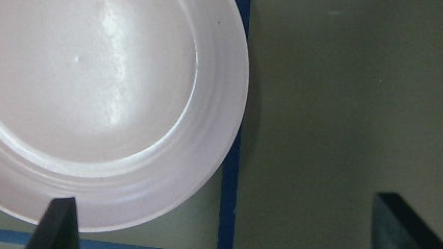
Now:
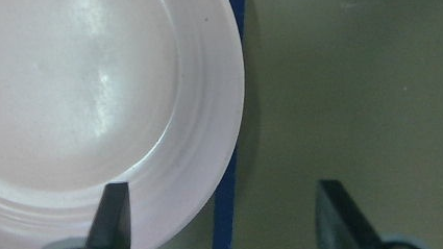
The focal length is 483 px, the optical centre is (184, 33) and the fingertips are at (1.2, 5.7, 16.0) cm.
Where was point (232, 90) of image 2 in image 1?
[239, 80]
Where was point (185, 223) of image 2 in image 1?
[196, 189]
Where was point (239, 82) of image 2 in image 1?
[244, 74]
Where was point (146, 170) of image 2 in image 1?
[166, 146]
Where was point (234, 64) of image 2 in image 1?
[240, 59]
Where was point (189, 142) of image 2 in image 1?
[202, 123]
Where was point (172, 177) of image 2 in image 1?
[188, 152]
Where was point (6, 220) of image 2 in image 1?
[48, 187]
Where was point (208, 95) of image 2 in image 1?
[219, 84]
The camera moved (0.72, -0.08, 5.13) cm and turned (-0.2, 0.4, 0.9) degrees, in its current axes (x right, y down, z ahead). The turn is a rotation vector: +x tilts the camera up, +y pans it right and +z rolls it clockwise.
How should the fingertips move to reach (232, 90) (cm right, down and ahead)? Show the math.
Same point in image 1: (239, 80)
Lens distortion: small
With the camera's turn undone = (239, 80) rotated by (0.2, -0.4, -0.9) degrees = (236, 77)
Parallax in y = 77 - 90 = -13 px
Pixels from centre = 77 - 33 = 44 px
Depth = (focal length * move down - pixels from centre * move ahead) / parallax = (483 * (-0.08) - 44 * 5.13) / (-13) = (-38.64 - 225.72) / (-13) = -264.36 / (-13) = 20.3 cm
Right of the camera = (x - centre x) * depth / focal length = (232 - 184) * 20.3 / 483 = 2.0 cm
Down from the camera = (y - centre y) * depth / focal length = (90 - 33) * 20.3 / 483 = 2.4 cm
From the fingertips = (right, down, depth) - fingertips = (2.0, 2.4, 20.3) - (1.2, 5.7, 16.0) = (0.8, -3.3, 4.3) cm
Between the fingers? no
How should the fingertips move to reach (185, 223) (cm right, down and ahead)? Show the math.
Same point in image 1: (196, 189)
Lens distortion: small
With the camera's turn undone = (196, 189) rotated by (0.2, -0.4, -0.9) degrees = (195, 187)
Parallax in y = 187 - 223 = -36 px
Pixels from centre = 187 - 33 = 154 px
Depth = (focal length * move down - pixels from centre * move ahead) / parallax = (483 * (-0.08) - 154 * 5.13) / (-36) = (-38.64 - 790.02) / (-36) = -828.66 / (-36) = 23.0 cm
Right of the camera = (x - centre x) * depth / focal length = (185 - 184) * 23.0 / 483 = 0.0 cm
Down from the camera = (y - centre y) * depth / focal length = (223 - 33) * 23.0 / 483 = 9.0 cm
From the fingertips = (right, down, depth) - fingertips = (0.0, 9.0, 23.0) - (1.2, 5.7, 16.0) = (-1.2, 3.3, 7.0) cm
Between the fingers? no
